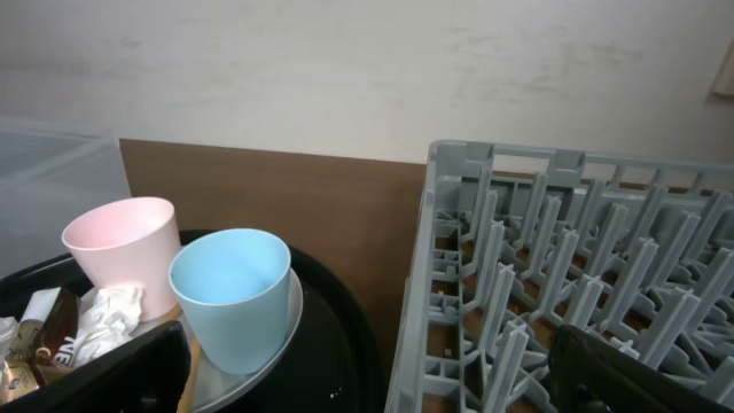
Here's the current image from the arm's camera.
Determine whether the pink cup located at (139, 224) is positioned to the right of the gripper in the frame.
No.

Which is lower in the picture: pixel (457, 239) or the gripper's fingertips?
The gripper's fingertips.

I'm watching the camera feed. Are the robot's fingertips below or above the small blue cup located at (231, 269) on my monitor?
Below.

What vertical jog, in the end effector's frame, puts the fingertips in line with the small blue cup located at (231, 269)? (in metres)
Down: 0.087 metres.

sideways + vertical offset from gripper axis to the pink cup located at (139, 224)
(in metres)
Left: 0.194 metres / down: 0.075 metres.

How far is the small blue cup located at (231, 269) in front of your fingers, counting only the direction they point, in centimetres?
16.0 centimetres.

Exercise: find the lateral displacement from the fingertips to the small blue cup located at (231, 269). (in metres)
Left: 0.100 metres.

